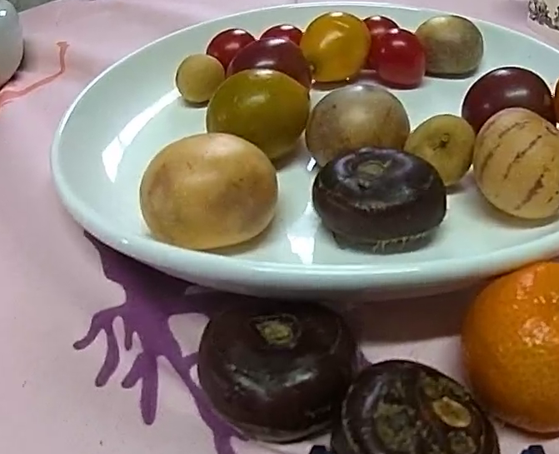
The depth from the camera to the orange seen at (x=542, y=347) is 10.4 cm.
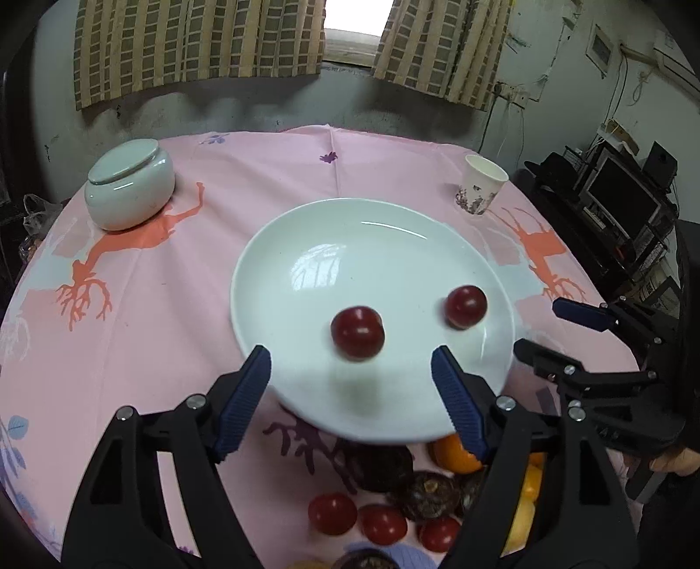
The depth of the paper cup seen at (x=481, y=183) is 33.2 cm.
